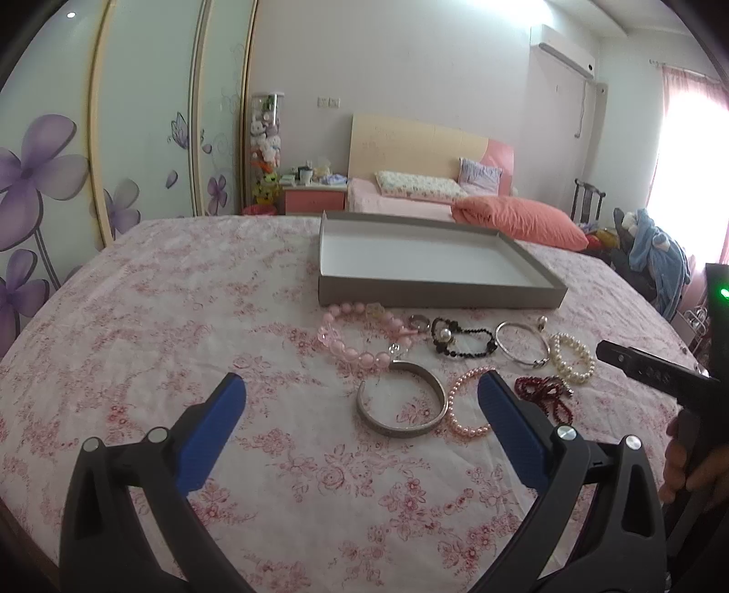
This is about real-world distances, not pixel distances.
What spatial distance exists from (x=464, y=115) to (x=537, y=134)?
33.35 inches

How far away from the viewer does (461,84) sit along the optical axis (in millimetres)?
1756

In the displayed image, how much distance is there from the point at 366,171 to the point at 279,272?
202.7cm

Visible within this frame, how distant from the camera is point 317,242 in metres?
0.41

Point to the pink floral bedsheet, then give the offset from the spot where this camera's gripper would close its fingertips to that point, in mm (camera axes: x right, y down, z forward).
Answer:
(182, 292), offset (-204, -40, 140)

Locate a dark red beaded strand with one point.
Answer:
[545, 392]

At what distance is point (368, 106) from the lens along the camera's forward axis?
6.105 ft

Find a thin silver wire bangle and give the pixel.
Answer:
[520,342]

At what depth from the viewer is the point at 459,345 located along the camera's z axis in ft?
0.82

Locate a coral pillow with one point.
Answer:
[520,221]

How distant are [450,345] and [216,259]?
1.010 feet

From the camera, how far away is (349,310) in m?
0.27

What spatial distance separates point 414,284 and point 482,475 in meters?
0.18

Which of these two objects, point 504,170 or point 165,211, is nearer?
point 165,211

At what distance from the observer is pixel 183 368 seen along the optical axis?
18.8 centimetres

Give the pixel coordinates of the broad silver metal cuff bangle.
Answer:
(401,402)

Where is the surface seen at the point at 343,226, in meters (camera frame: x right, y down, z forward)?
(-0.032, -0.114, 0.436)

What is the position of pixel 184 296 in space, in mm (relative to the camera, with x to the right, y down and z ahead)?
(-197, -1, 265)

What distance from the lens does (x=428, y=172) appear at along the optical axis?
2.13 m

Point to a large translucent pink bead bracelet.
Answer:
(360,338)

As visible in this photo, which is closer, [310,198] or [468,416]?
[468,416]

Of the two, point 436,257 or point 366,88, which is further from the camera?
point 366,88

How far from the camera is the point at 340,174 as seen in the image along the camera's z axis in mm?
2162
